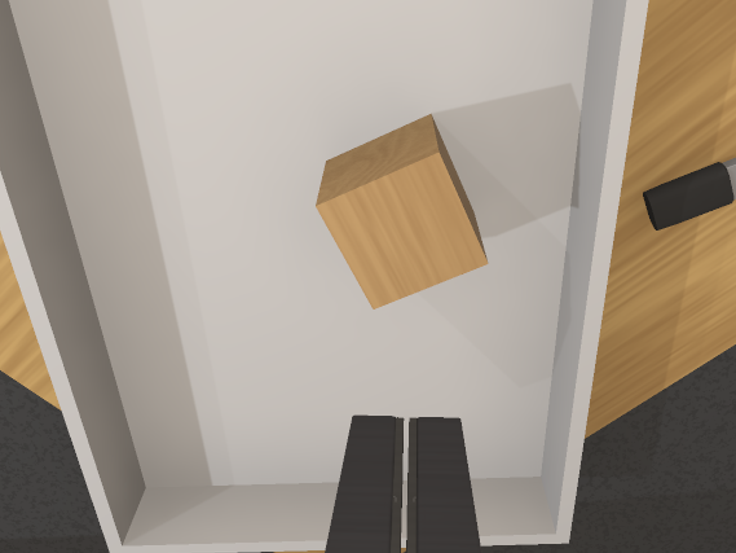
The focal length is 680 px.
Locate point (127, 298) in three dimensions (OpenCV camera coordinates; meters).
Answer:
(-0.083, 0.008, 0.239)

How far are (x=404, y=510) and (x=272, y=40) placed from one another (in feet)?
0.583

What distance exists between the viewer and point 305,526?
0.857 feet

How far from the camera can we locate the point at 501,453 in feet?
0.888

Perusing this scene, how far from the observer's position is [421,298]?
23.6 centimetres

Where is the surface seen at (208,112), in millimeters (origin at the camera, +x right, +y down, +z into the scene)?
(-48, -49, 207)

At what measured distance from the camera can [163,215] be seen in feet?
0.734

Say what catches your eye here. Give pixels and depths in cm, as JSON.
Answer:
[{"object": "tray", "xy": [228, 255], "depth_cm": 23.0}, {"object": "cube", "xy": [400, 213], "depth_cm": 18.2}, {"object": "USB stick", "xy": [706, 189], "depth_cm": 20.9}]

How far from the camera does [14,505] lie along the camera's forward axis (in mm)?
298

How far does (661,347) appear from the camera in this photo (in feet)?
0.813

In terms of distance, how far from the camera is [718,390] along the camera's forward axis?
260mm

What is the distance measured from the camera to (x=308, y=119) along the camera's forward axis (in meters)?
0.207
